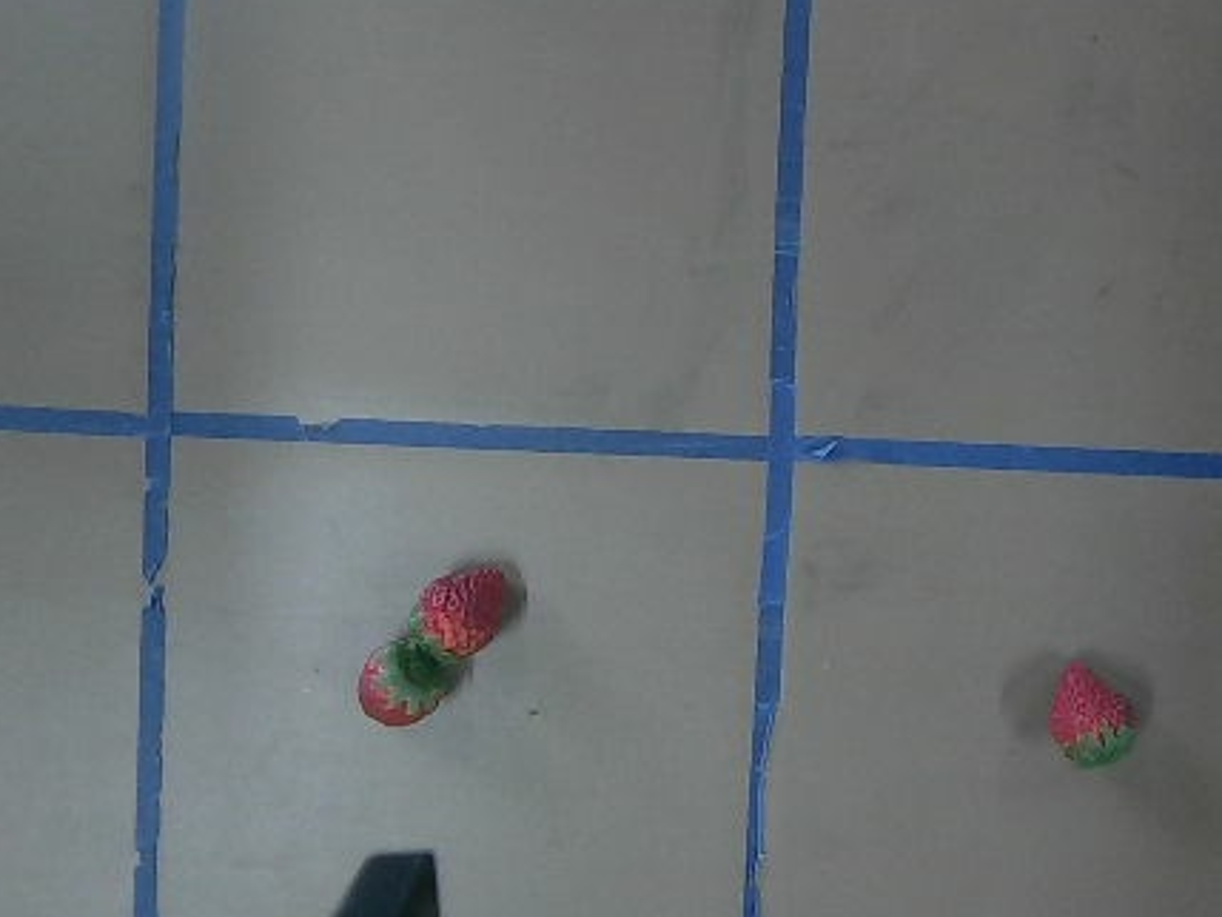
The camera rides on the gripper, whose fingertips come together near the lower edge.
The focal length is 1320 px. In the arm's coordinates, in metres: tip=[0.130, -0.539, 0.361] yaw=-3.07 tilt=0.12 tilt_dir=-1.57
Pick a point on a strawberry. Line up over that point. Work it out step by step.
Strawberry: pixel (1092, 721)
Spot straight below the gripper: (769, 563)
Gap right in the image: about 0.118 m
Gap up in the image: about -0.061 m
Image right, in the arm's axes = (cos(yaw), sin(yaw)) = (cos(-3.07), sin(-3.07)) = (-0.997, -0.072)
Image up, in the arm's axes = (-sin(yaw), cos(yaw)) = (0.072, -0.997)
Move = gap right * image right + gap up * image up = 0.118 * (-0.997, -0.072) + (-0.061) * (0.072, -0.997) = (-0.122, 0.052) m
Goal = tip + move = (0.130, -0.539) + (-0.122, 0.052) = (0.008, -0.487) m
Distance to move = sqrt((-0.122)^2 + 0.052^2) = 0.133 m
Lined up to begin with (within 0.02 m)? 0.133 >= 0.02, so no
